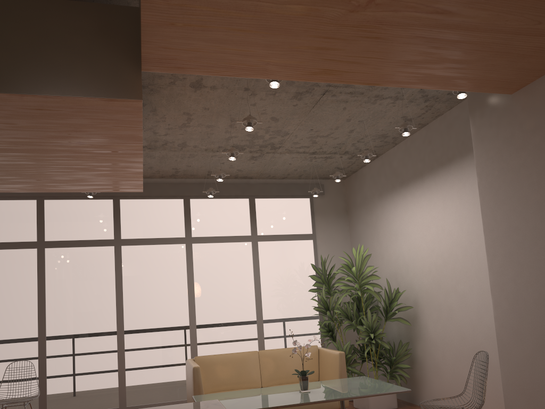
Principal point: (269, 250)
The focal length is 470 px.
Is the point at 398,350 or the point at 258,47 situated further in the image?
the point at 398,350

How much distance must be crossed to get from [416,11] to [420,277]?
401 cm

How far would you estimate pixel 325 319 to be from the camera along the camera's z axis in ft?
22.7

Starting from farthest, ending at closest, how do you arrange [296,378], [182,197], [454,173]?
1. [182,197]
2. [296,378]
3. [454,173]

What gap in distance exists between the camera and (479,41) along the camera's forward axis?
264 centimetres

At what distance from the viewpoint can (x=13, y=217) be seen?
21.3ft

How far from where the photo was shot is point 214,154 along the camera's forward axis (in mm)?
6134

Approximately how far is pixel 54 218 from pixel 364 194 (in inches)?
179

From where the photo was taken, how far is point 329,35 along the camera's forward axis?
2487mm

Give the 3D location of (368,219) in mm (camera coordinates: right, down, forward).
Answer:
(1508, -462, 7120)

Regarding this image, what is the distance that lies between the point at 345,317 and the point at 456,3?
14.3ft

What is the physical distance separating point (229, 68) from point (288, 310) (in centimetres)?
503

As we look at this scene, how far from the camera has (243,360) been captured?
5.82 metres

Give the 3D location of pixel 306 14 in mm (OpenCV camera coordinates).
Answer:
(185, -1147, 2290)

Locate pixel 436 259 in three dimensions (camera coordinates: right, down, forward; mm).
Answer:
(1963, 111, 5519)

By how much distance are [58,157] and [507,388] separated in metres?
3.82

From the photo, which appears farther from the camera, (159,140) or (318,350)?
(318,350)

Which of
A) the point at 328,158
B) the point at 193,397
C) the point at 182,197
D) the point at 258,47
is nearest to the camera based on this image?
the point at 258,47

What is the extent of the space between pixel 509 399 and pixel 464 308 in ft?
5.40

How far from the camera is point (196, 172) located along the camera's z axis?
271 inches

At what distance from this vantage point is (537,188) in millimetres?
3205

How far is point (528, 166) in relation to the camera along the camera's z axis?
327 centimetres

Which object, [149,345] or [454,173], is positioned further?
[149,345]
